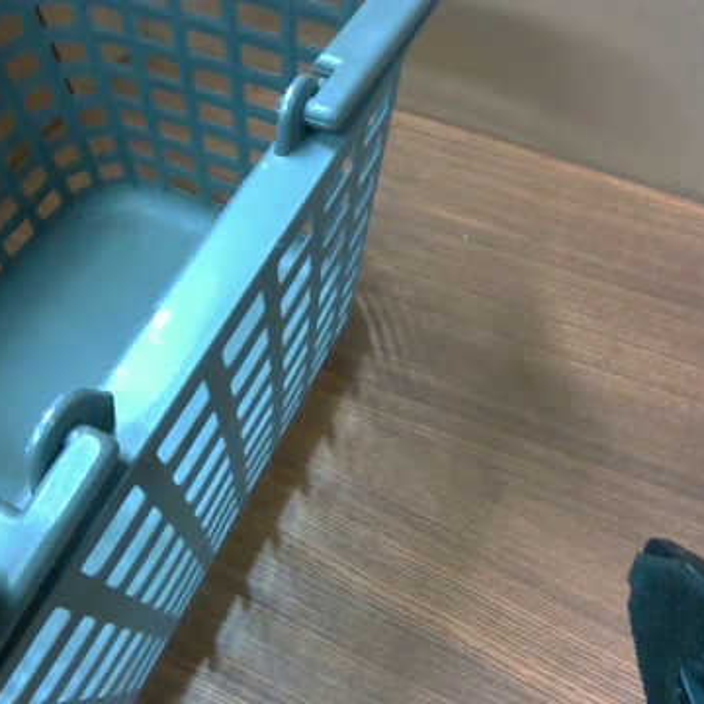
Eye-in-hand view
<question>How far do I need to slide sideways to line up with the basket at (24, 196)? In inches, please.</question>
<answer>It comes to 8 inches left.</answer>
